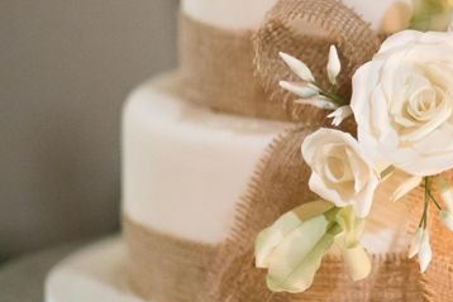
The photo places the three-tier wedding cake at a depth of one hundred thirteen centimetres.
The depth of the sugar flower arrangement is one hundred thirteen centimetres.
The burlap ribbon on bottom tier at (400, 281) lies at roughly one hundred twenty-one centimetres from the camera.
A string stretched from the three-tier wedding cake at (367, 85) to the burlap bow loop at (311, 47) would measure eight centimetres.
The burlap bow loop at (311, 47) appears at a camera distance of one hundred twenty centimetres.
